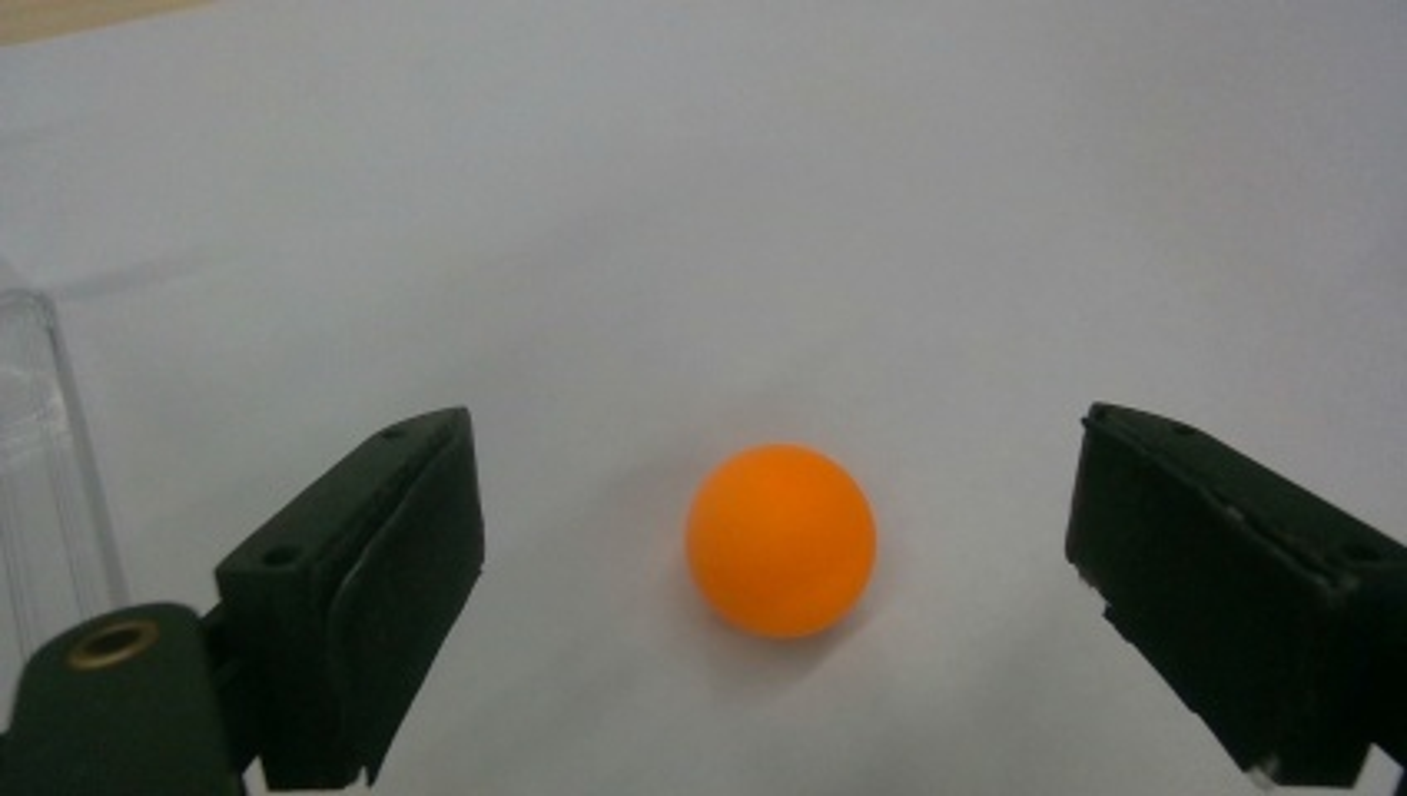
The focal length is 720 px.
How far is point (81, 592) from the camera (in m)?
0.152
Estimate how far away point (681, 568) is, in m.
0.169
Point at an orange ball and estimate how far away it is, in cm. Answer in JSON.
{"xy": [778, 515], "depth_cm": 14.1}
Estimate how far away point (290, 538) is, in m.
0.067
